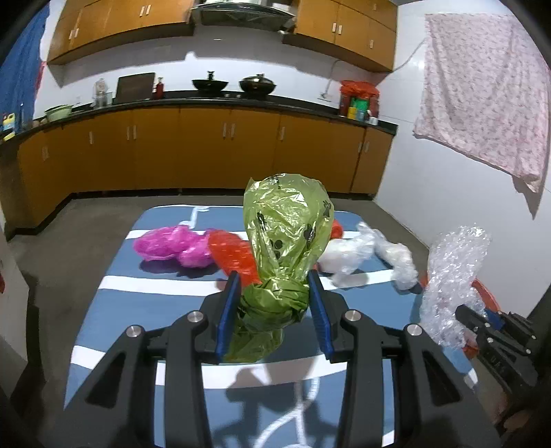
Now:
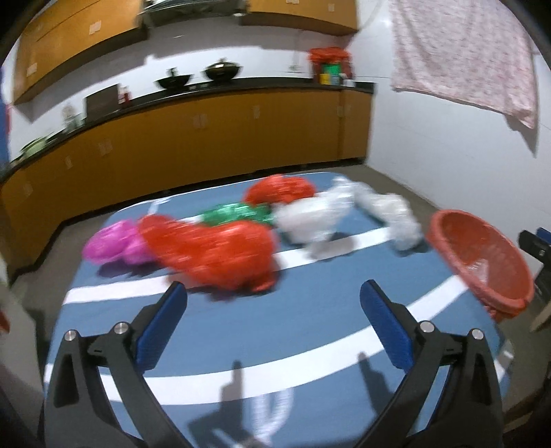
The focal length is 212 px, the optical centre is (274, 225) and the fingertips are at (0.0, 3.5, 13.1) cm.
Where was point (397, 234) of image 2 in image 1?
[400, 277]
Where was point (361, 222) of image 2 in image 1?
[374, 263]
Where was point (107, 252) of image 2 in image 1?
[160, 251]
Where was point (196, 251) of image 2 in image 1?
[254, 268]
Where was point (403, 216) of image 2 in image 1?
[407, 264]
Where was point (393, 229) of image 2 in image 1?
[397, 272]
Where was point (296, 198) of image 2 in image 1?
[332, 237]
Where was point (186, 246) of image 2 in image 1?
[248, 262]
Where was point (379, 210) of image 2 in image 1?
[390, 256]
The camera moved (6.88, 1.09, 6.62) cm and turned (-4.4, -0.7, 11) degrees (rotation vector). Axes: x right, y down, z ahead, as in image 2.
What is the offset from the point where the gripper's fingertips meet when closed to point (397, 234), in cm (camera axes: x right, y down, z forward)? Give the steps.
In image 1: (400, 277)
Lens distortion: too large to triangulate
Depth ≈ 23.8 cm
Right of the camera ≈ 15.8 cm
Down from the camera ≈ 1.2 cm
Offset = (right, down, depth) - fingertips = (15.8, 1.2, 23.8) - (0.0, 3.5, 13.1) = (15.8, -2.3, 10.7) cm
Would closing now pinch that exact spot? no
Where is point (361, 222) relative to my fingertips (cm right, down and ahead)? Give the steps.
In image 1: (374, 263)
Lens distortion: too large to triangulate
Depth ≈ 31.4 cm
Right of the camera ≈ 13.7 cm
Down from the camera ≈ -0.5 cm
Offset = (right, down, depth) - fingertips = (13.7, -0.5, 31.4) - (0.0, 3.5, 13.1) = (13.7, -4.0, 18.3) cm
Would closing now pinch that exact spot? no
